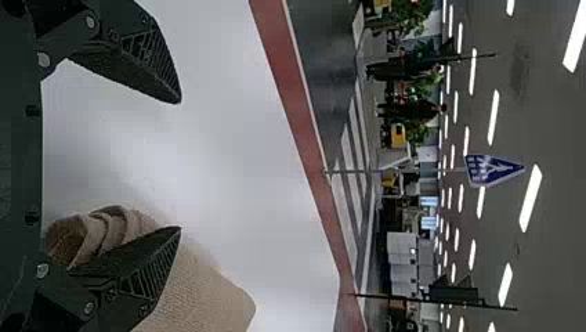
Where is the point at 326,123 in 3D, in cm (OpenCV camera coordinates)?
(42.7, -51.9, 380.1)

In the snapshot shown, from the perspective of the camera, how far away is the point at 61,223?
0.541 feet

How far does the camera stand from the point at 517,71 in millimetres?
4635

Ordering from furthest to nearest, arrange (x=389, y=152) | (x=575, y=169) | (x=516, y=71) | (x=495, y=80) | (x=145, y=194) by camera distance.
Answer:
(x=389, y=152), (x=495, y=80), (x=516, y=71), (x=575, y=169), (x=145, y=194)

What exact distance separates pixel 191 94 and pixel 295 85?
8.726 feet

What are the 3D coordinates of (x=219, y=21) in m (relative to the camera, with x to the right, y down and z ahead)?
(-0.082, -0.159, 0.331)

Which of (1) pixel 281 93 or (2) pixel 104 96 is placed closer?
(2) pixel 104 96

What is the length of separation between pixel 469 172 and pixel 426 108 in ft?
16.268

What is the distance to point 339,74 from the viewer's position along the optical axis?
4.618m

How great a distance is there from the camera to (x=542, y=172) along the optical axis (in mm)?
3865

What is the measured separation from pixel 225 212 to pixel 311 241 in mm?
308

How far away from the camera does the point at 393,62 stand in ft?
21.432

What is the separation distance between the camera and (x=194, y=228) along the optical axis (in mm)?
283

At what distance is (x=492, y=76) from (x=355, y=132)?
9.490 feet

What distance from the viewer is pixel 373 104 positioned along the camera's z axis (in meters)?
7.553

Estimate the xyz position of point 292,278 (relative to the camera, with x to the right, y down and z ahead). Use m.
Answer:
(-0.001, 0.192, 0.504)

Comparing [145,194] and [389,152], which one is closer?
[145,194]

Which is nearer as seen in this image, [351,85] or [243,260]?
[243,260]

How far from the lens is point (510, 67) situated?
16.343 ft

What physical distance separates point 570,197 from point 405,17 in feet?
21.504

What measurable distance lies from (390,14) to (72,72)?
9497mm

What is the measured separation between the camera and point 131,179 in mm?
222

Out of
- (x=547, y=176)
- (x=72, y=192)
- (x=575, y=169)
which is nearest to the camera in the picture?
(x=72, y=192)
